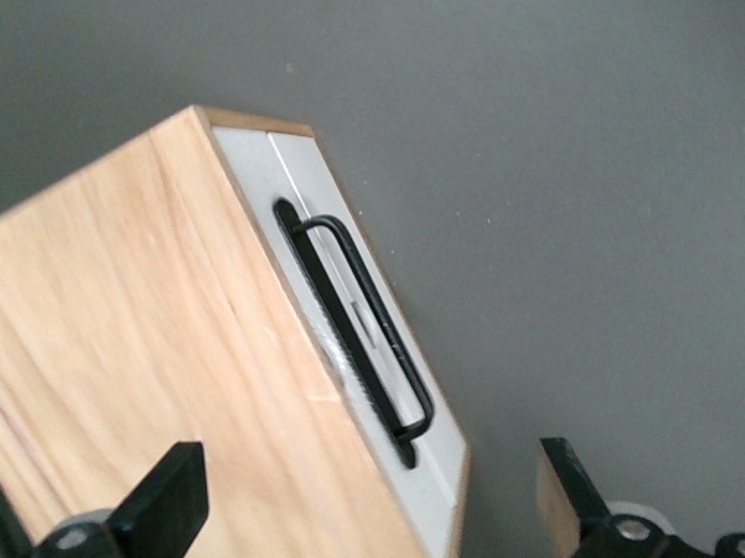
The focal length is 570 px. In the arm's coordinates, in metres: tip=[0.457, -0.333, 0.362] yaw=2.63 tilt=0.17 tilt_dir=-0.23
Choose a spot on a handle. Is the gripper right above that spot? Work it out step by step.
Handle: at (295, 227)
Going straight down, the gripper lands at: (465, 274)
Error right in the picture ≈ -0.099 m
Error up in the picture ≈ 0.057 m
Picture right, in the arm's axes = (cos(yaw), sin(yaw)) = (cos(2.63), sin(2.63)) = (-0.872, 0.490)
Picture up, in the arm's axes = (-sin(yaw), cos(yaw)) = (-0.490, -0.872)
Move = error right · picture right + error up · picture up = -0.099 · (-0.872, 0.490) + 0.057 · (-0.490, -0.872) = (0.058, -0.098) m
Goal = tip + move = (0.457, -0.333) + (0.058, -0.098) = (0.515, -0.431) m
Distance to move = √(0.058² + (-0.098)²) = 0.114 m
Lined up (within 0.02 m)? 0.114 ≥ 0.02, so no
